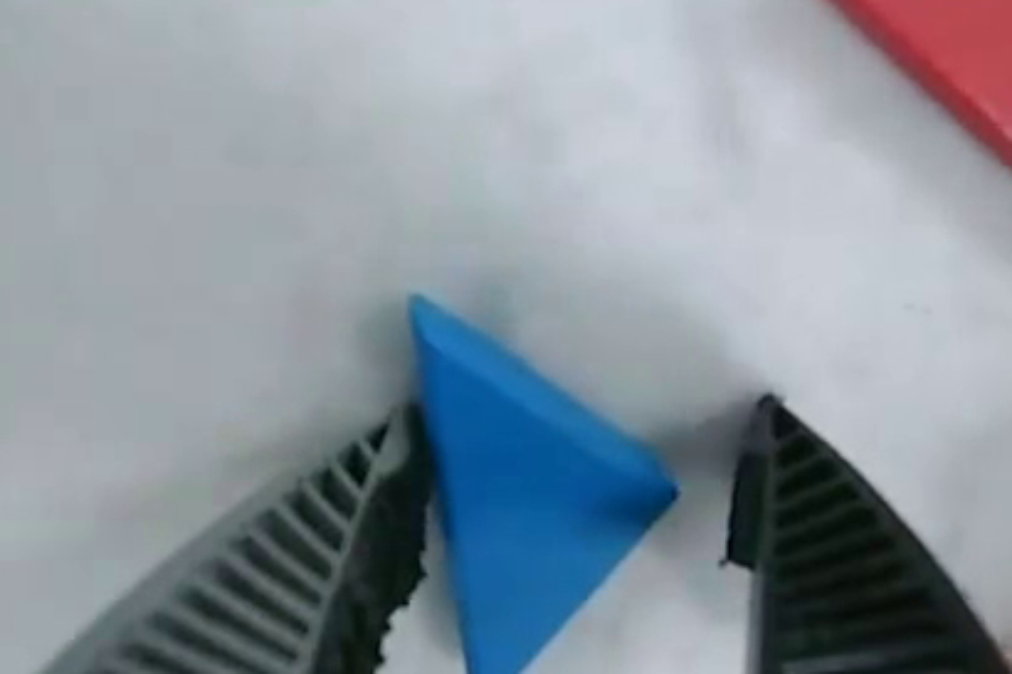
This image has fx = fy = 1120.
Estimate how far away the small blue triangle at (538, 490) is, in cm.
13.1
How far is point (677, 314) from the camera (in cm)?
13.1
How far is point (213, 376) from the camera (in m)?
0.133
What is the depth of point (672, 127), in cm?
12.4
